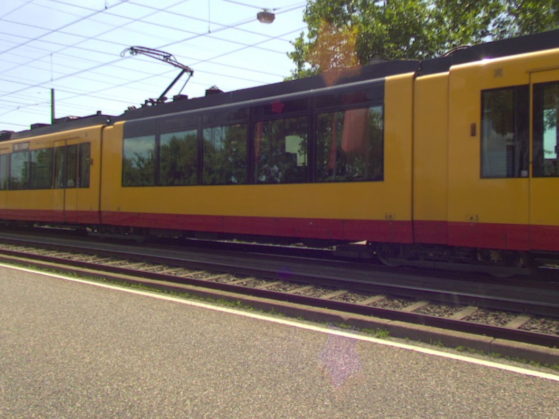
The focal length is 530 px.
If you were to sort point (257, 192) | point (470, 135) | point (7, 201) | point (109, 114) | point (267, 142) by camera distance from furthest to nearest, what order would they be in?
1. point (7, 201)
2. point (109, 114)
3. point (267, 142)
4. point (257, 192)
5. point (470, 135)

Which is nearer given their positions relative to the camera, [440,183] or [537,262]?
[537,262]

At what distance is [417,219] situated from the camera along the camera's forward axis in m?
8.67

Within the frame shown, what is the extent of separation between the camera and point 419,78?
8516mm

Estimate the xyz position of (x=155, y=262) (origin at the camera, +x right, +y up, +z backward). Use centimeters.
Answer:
(-275, -112, -1169)

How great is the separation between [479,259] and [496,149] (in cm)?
173

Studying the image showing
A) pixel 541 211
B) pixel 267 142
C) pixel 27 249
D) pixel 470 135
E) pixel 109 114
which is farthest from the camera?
pixel 109 114

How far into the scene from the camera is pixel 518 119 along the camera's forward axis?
7669 millimetres

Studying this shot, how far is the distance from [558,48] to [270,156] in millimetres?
8195

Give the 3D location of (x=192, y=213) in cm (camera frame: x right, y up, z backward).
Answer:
(-205, -9, -1236)

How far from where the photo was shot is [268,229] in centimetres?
1084

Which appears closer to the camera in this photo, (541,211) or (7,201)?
(541,211)

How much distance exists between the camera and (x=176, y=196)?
12736 mm

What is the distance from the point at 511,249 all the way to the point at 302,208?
152 inches

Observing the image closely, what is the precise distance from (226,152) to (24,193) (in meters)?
7.95

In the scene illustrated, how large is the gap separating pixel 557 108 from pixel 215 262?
23.1ft

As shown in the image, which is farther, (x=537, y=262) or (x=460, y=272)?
(x=460, y=272)

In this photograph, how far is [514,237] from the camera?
306 inches

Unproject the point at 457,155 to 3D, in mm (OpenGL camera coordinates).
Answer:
(2782, 826, -8248)

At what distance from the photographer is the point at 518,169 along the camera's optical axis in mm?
7684

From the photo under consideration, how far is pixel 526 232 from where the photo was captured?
7.65 metres

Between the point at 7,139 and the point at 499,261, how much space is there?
18189 millimetres

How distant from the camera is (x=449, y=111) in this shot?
998 centimetres
